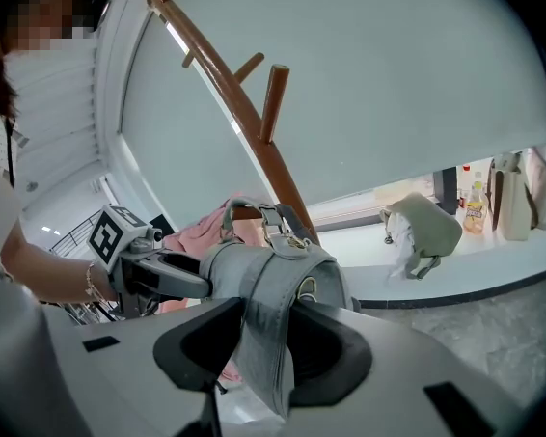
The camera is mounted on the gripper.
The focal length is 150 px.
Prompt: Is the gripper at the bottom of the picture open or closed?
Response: Partly open, around the grey bag

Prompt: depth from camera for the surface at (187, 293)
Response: 5.6 in.

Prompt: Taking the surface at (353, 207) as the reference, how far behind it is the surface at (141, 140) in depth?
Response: 10.2 in.

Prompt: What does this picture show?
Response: A gripper is at a grey handbag beside a wooden coat stand, with a person and a second gripper device on the left and a green bag and a bottle on a white ledge to the right.

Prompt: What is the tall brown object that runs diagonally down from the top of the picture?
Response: It is a wooden coat stand with short pegs sticking out.

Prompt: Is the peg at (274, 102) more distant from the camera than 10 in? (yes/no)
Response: No.

